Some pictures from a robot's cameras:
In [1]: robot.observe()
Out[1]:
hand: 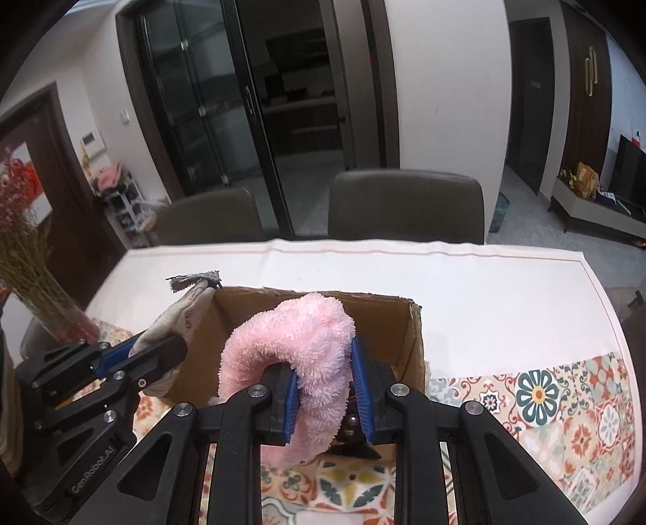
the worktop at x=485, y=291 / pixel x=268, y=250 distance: 46.6 cm.
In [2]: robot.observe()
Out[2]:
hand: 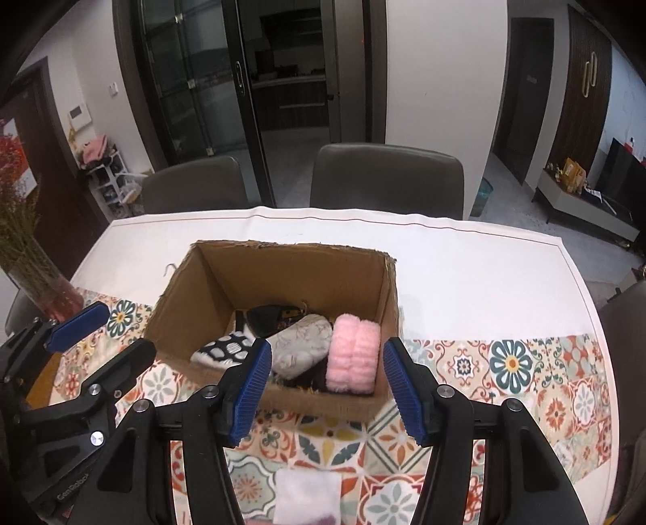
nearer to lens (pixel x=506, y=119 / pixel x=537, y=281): Pixel x=537, y=281.
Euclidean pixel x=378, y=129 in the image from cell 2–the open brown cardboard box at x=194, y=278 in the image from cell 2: 118.8 cm.
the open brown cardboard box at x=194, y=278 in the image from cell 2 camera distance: 27.6 cm.
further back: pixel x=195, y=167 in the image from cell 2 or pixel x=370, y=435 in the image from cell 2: Pixel x=195, y=167 in the image from cell 2.
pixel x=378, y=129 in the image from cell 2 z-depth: 108.6 cm.
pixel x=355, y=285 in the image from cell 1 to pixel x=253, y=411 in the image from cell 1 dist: 38.9 cm.
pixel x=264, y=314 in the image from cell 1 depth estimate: 11.4 cm.
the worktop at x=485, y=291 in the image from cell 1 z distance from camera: 38.9 cm.
